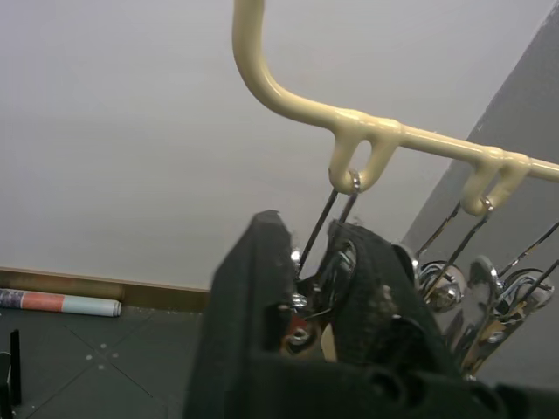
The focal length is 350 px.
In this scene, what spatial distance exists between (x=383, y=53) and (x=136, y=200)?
58.3 centimetres

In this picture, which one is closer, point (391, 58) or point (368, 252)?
point (368, 252)

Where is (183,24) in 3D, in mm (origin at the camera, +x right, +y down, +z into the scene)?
(-156, -299, 551)

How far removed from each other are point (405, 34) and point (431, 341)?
2.136 ft

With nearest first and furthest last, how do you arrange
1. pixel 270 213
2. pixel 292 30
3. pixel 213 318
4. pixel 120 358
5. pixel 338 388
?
pixel 338 388
pixel 213 318
pixel 270 213
pixel 292 30
pixel 120 358

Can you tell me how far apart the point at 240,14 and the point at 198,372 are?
7.4 centimetres

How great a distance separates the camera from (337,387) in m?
0.05

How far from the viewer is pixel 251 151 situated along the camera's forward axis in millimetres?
710

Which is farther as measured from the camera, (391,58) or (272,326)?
(391,58)

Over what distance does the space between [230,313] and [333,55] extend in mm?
621

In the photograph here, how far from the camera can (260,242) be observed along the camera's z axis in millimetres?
83

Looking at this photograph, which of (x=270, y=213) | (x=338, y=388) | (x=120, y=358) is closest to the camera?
(x=338, y=388)

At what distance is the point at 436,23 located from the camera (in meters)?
0.59

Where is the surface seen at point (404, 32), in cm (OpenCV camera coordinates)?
(21.6, -30.9, 59.4)

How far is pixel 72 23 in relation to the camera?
0.54 meters

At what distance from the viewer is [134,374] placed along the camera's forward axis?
31.18 inches

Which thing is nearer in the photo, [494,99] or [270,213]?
[270,213]

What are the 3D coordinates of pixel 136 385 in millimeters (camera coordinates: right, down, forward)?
(-324, 394, 769)

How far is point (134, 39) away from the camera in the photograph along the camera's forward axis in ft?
1.85

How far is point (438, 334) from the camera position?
0.226 ft

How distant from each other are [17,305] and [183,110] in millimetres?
688

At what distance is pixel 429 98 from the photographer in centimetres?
67.4

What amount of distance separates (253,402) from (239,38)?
0.246 feet
